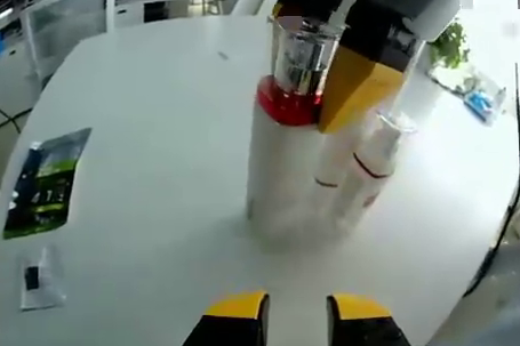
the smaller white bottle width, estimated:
31 millimeters
